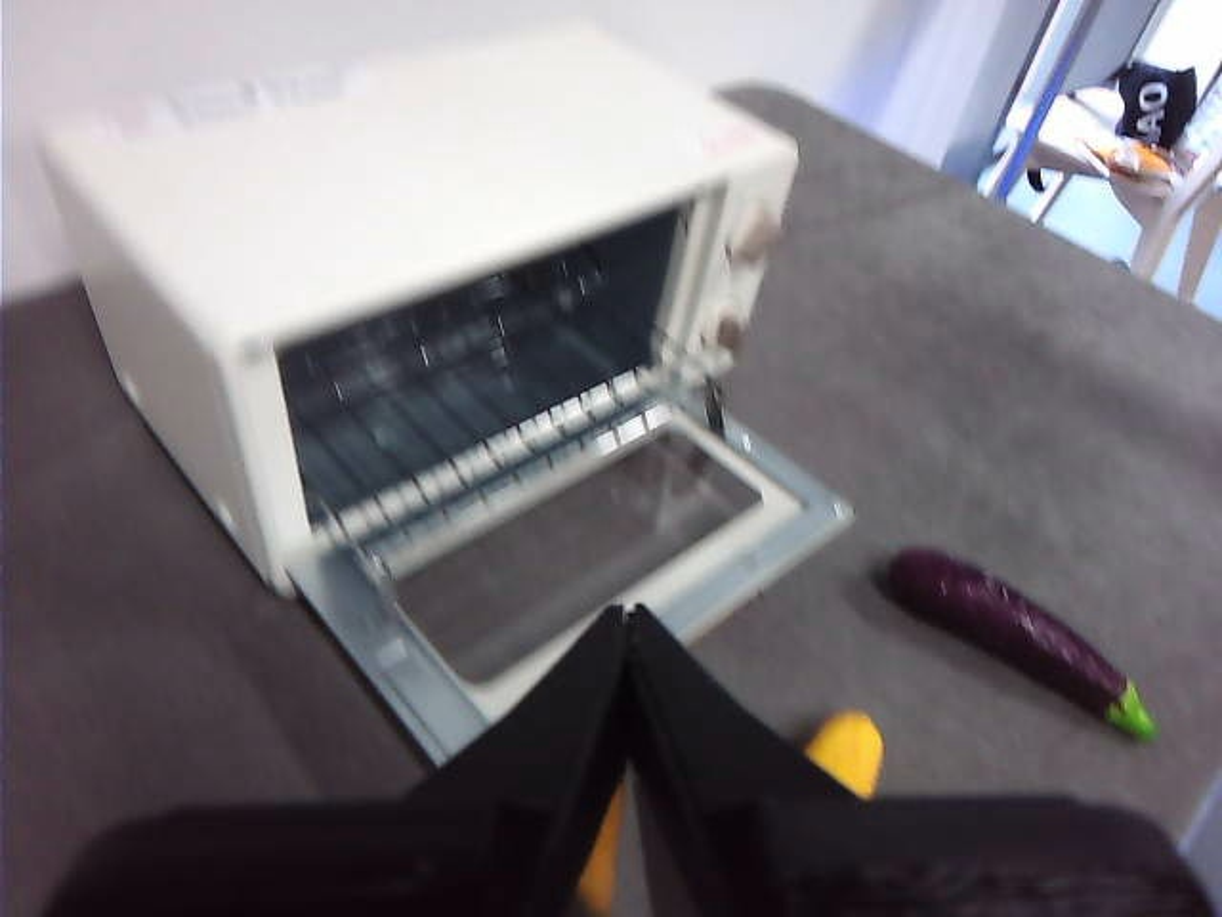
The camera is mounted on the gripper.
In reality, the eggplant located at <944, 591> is 3.6 centimeters wide.
